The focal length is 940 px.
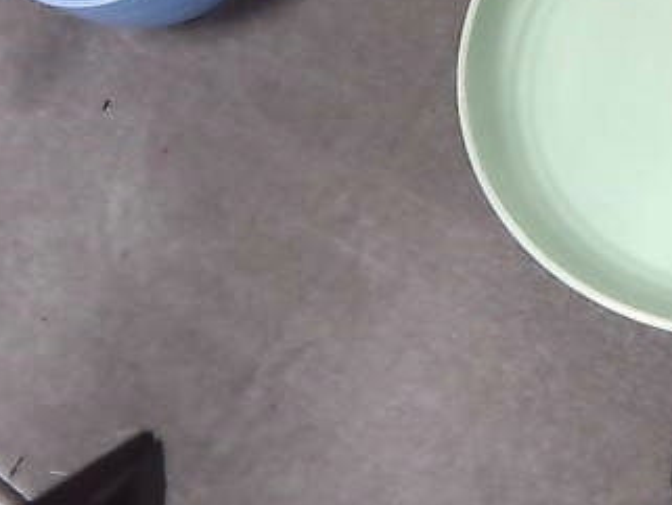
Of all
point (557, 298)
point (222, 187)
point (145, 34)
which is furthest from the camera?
point (145, 34)

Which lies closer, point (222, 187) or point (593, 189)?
point (593, 189)

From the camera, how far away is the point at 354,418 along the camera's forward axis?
0.34m

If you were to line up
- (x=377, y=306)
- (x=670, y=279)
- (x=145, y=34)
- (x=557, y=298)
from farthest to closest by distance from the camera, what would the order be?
(x=145, y=34) → (x=377, y=306) → (x=557, y=298) → (x=670, y=279)

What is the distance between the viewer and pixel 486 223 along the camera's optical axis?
33.9cm

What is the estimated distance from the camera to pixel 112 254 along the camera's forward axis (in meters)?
0.41

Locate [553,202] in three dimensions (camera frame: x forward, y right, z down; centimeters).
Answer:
(32.2, 7.5, -1.7)

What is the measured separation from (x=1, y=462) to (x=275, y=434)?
124 mm

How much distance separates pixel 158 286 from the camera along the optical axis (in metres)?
0.39

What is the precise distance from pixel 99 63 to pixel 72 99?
0.02 meters

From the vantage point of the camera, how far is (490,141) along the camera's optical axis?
32.5 centimetres

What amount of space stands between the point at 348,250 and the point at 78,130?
153 millimetres

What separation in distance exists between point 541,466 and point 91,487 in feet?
0.73

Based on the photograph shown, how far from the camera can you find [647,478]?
0.954 feet

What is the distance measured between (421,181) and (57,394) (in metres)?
0.17

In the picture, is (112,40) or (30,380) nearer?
(30,380)

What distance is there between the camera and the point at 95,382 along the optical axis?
0.39m

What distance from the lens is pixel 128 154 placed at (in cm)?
42.0

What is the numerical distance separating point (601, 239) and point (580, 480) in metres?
0.08

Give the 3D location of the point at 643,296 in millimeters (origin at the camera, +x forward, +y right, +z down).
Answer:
(293, 98, 14)

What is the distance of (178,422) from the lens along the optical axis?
36.9 cm

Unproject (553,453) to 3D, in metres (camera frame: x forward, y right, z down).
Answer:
(0.306, 0.071, 0.066)
